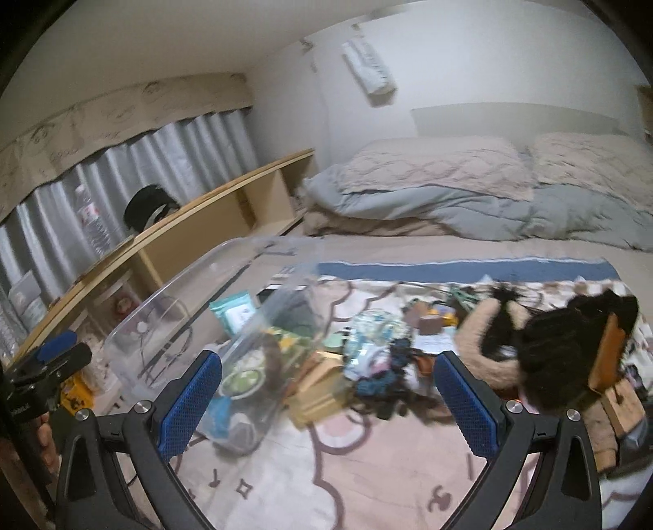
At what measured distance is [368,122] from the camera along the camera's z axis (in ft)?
3.395

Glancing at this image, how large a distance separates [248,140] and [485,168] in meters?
1.200

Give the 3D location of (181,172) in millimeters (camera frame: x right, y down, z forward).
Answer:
(-644, -472, 889)

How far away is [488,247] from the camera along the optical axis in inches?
23.61

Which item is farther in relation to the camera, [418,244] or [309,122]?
[309,122]

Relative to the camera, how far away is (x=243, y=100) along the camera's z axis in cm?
110.5

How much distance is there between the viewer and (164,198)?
1.953 ft

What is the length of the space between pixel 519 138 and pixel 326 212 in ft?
3.089

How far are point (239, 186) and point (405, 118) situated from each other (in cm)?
80.0

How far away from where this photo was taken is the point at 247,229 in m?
1.211

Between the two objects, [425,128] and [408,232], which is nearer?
[408,232]

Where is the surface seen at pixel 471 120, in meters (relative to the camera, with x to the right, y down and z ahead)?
(0.624, -0.703, 0.812)

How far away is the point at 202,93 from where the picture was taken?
0.878m

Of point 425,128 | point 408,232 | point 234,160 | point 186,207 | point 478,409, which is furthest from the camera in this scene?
point 234,160

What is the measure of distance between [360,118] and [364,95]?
12.1 centimetres

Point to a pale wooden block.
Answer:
(625, 403)

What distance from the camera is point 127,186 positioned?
0.694 m

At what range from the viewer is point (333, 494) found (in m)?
0.233
